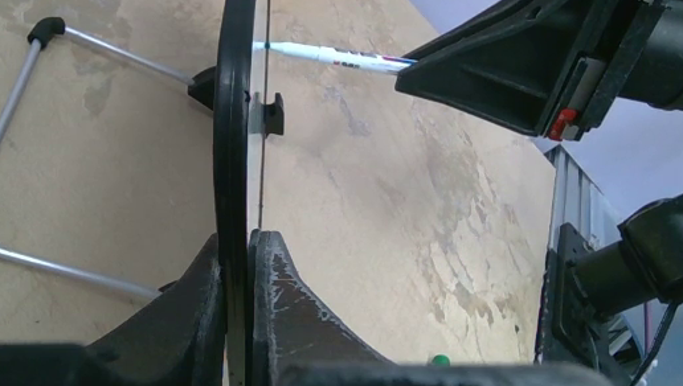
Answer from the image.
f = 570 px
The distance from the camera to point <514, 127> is 319 millimeters.
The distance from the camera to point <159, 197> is 313 millimeters.
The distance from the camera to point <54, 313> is 241 millimeters.
